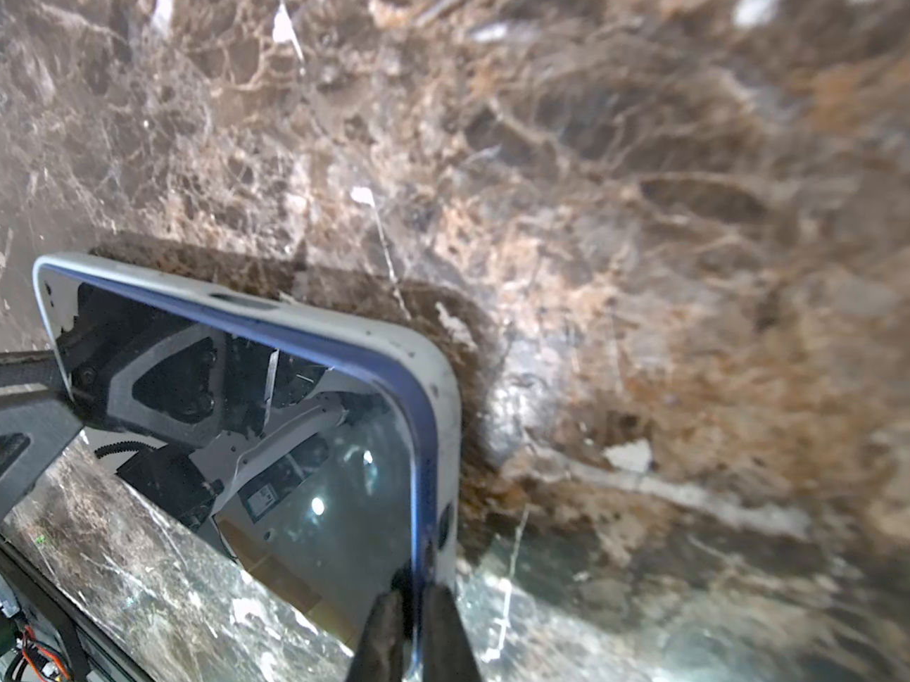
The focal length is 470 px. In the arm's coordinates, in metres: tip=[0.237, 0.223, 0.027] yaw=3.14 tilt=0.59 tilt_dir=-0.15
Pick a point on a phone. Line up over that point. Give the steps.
Phone: pixel (275, 416)
Going straight down, the gripper lands at: (449, 557)
Gap right in the image ~ -0.041 m
Gap up in the image ~ 0.027 m
Image right, in the arm's axes = (cos(yaw), sin(yaw)) = (cos(3.14), sin(3.14)) = (-1.000, 0.002)
Image up, in the arm's axes = (-sin(yaw), cos(yaw)) = (-0.002, -1.000)
Move = gap right * image right + gap up * image up = -0.041 * (-1.000, 0.002) + 0.027 * (-0.002, -1.000) = (0.041, -0.027) m
Goal = tip + move = (0.237, 0.223) + (0.041, -0.027) = (0.278, 0.196) m
Length of the move = sqrt(0.041**2 + (-0.027)**2) = 0.049 m
Already lined up (within 0.02 m)? 0.049 >= 0.02, so no
